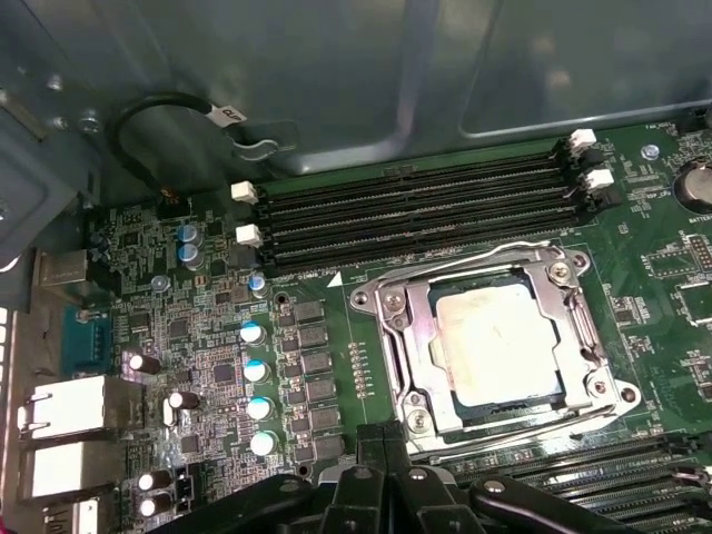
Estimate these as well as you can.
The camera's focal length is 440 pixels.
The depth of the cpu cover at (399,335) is 17.2 centimeters.
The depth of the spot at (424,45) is 14.8 centimeters.
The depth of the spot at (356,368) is 17.3 centimeters.
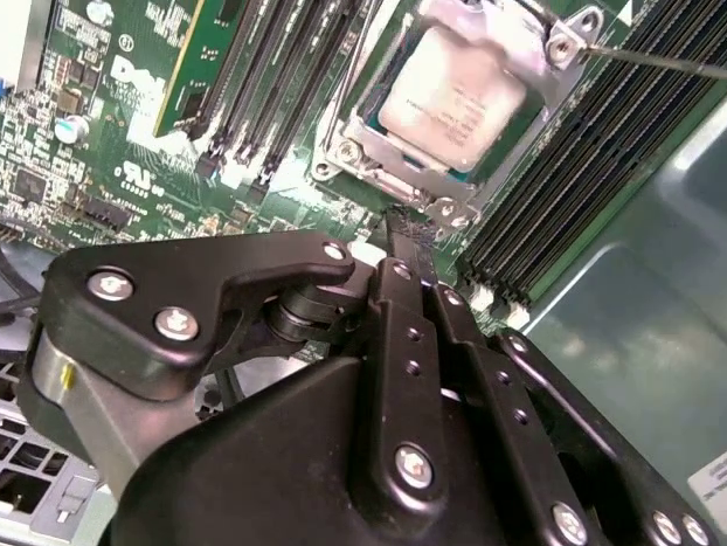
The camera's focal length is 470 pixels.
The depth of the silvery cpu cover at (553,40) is 15.9 centimeters.
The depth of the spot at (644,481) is 8.7 centimeters.
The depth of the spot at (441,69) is 16.2 centimeters.
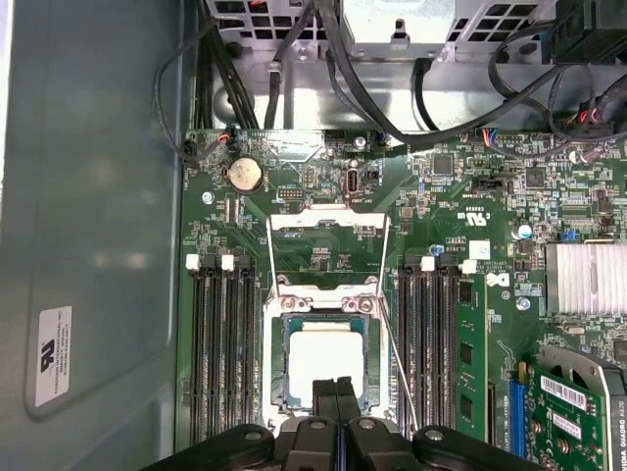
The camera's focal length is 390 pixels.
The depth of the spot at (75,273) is 13.9 centimeters.
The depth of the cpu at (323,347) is 22.7 centimeters.
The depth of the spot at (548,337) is 23.5 centimeters.
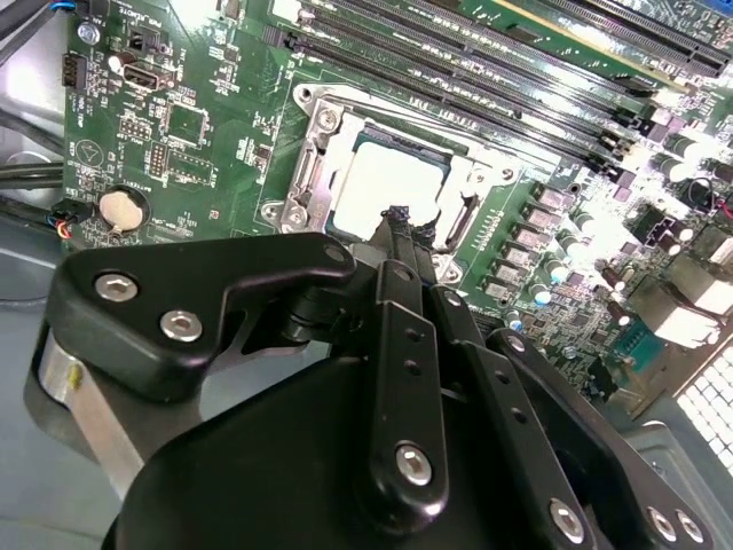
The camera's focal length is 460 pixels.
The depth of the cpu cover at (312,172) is 19.8 centimeters.
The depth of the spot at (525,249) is 21.5 centimeters.
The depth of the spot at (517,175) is 20.1 centimeters.
